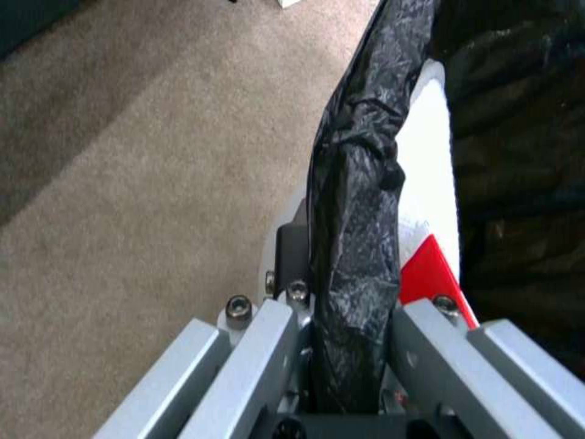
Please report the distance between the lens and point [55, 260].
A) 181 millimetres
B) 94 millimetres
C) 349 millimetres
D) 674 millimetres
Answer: C) 349 millimetres
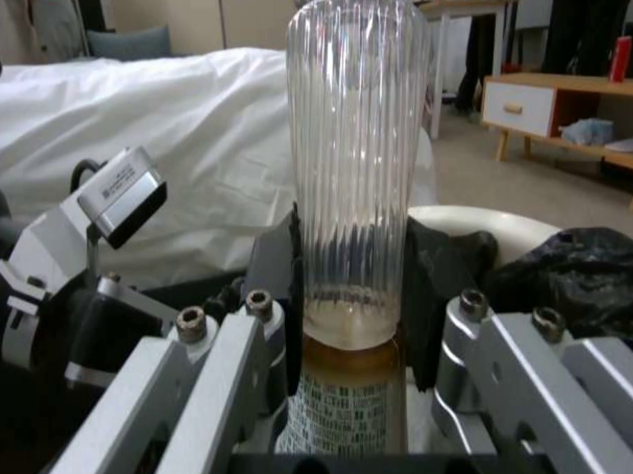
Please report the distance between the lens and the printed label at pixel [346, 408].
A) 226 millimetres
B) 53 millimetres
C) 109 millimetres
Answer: C) 109 millimetres
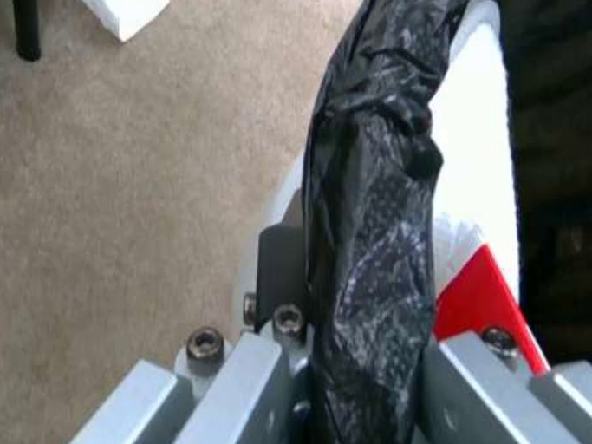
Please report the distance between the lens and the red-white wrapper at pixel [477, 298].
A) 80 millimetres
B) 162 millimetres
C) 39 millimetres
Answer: B) 162 millimetres
